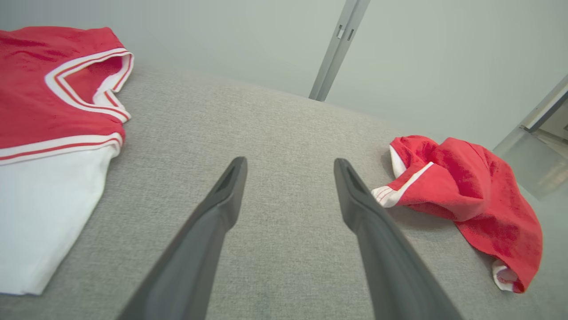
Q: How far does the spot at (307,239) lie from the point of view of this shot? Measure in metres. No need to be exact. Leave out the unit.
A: 0.20
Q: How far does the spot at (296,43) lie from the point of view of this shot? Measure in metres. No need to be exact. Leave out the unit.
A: 0.69
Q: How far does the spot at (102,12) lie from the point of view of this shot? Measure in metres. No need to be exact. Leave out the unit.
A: 0.59
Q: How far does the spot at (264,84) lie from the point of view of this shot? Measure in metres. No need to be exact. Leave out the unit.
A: 0.77
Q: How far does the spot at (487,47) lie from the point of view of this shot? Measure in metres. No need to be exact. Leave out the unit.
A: 0.76
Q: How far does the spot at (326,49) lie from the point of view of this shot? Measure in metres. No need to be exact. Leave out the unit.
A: 0.72
